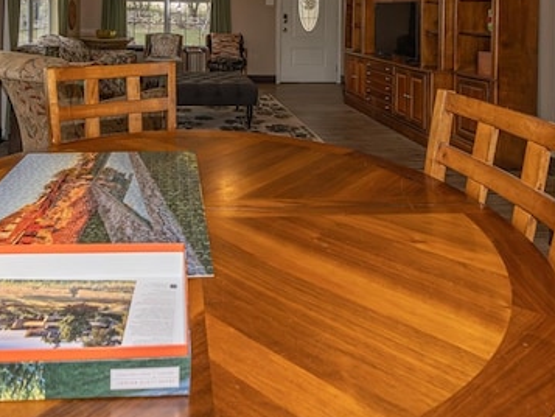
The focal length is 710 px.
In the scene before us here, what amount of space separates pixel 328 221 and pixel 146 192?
0.41 metres

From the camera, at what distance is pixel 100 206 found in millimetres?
1366

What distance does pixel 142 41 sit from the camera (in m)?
11.5

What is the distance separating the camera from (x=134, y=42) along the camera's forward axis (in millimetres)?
11511

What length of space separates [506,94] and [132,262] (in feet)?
16.0

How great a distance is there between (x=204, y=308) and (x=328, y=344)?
181 mm

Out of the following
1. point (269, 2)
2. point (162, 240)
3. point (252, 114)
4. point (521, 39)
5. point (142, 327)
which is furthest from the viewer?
point (269, 2)

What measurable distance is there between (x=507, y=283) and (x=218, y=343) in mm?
426

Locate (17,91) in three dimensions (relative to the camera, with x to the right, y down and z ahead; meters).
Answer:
(-1.54, -0.70, 4.25)

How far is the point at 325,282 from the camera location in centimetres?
99

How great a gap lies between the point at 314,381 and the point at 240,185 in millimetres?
901

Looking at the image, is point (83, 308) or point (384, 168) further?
point (384, 168)

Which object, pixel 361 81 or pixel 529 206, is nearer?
pixel 529 206

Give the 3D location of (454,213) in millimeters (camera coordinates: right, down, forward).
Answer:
(338, 10, 1343)

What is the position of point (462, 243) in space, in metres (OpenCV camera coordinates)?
(0.31, 0.06, 1.16)

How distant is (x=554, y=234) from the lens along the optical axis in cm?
114

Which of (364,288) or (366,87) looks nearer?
(364,288)

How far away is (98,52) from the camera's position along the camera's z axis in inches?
312

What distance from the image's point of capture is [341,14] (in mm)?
11697

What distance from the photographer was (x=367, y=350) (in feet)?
2.55

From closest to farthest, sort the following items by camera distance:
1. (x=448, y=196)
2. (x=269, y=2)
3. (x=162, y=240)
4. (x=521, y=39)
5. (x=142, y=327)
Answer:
(x=142, y=327)
(x=162, y=240)
(x=448, y=196)
(x=521, y=39)
(x=269, y=2)

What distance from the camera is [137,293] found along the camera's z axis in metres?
0.84

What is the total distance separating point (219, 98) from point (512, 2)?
3.10 metres
